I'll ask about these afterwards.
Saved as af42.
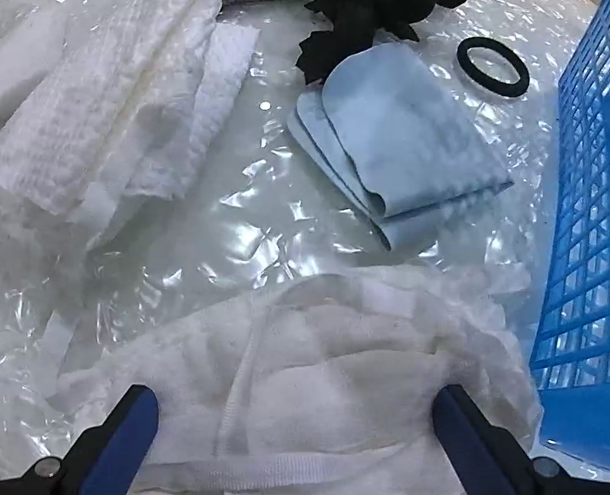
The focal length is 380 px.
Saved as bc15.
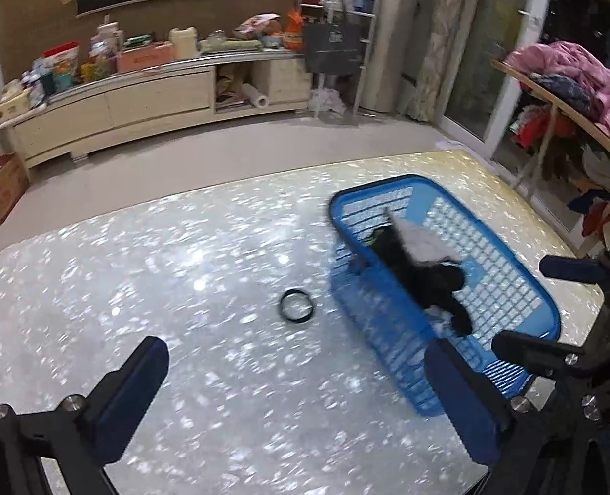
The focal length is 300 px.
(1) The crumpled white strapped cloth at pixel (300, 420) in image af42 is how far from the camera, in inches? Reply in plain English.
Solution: The camera sees the crumpled white strapped cloth at pixel (300, 420) in image af42 at a depth of 3.9 inches.
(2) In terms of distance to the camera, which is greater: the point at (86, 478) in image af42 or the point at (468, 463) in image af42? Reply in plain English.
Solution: Of the point at (86, 478) in image af42 and the point at (468, 463) in image af42, the one with the larger depth is the point at (468, 463) in image af42.
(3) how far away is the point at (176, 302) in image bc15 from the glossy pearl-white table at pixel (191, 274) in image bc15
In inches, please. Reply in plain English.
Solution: The 3D distance between the glossy pearl-white table at pixel (191, 274) in image bc15 and the point at (176, 302) in image bc15 comes to 1.8 inches.
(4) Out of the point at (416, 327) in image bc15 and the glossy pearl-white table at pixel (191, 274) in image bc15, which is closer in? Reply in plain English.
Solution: The point at (416, 327) in image bc15 and the glossy pearl-white table at pixel (191, 274) in image bc15 differ in depth, and the closer of them is the point at (416, 327) in image bc15.
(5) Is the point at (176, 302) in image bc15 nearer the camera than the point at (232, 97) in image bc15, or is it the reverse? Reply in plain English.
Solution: Of the point at (176, 302) in image bc15 and the point at (232, 97) in image bc15, the one in front from the camera's view is the point at (176, 302) in image bc15.
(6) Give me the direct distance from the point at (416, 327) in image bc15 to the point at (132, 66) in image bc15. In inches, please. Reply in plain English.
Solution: A string stretched from the point at (416, 327) in image bc15 to the point at (132, 66) in image bc15 would measure 59.1 inches.
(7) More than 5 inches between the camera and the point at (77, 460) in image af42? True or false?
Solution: False.
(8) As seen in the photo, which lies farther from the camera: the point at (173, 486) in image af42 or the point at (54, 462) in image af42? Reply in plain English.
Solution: Depth comparison of the point at (173, 486) in image af42 and the point at (54, 462) in image af42: the farther is the point at (173, 486) in image af42.
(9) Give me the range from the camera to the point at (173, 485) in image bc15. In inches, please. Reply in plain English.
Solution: Seen from the camera, the point at (173, 485) in image bc15 lies at a depth of 8.1 inches.
